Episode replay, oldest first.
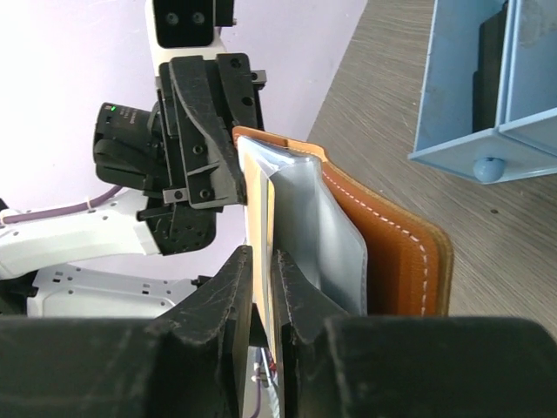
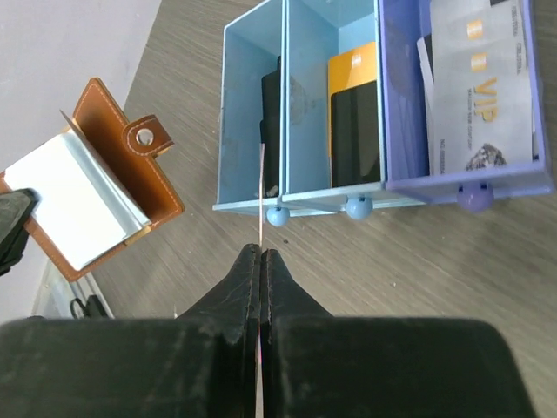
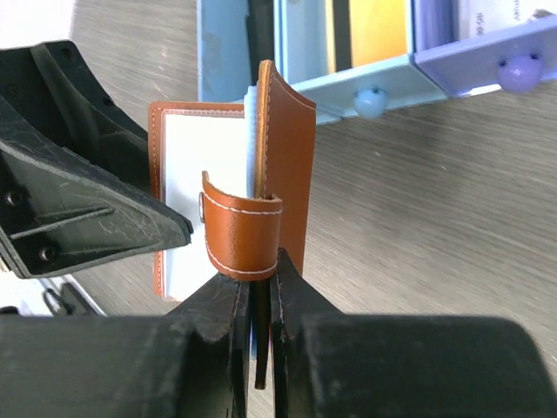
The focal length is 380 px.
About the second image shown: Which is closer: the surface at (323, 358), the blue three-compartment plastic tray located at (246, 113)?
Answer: The surface at (323, 358) is closer to the camera.
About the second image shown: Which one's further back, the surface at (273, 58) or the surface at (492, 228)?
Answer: Farther: the surface at (273, 58)
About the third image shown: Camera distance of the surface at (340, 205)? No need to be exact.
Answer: 278 mm or so.
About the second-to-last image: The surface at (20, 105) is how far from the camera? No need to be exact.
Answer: Approximately 574 mm.
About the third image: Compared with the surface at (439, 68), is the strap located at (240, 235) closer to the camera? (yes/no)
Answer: Yes
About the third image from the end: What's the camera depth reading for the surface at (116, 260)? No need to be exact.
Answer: Looks like 798 mm.
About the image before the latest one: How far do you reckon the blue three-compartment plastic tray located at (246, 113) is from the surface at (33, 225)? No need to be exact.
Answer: About 202 mm apart.
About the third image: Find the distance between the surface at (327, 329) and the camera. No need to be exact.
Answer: Roughly 34 mm.
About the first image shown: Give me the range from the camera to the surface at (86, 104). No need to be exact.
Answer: It's 637 mm away.
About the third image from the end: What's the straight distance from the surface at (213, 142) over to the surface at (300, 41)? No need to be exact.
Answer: Approximately 524 mm.
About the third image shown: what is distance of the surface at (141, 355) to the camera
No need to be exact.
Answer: About 32 mm.
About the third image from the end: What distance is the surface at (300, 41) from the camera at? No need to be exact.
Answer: Roughly 660 mm from the viewpoint.
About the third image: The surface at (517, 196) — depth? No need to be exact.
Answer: Depth: 211 mm.
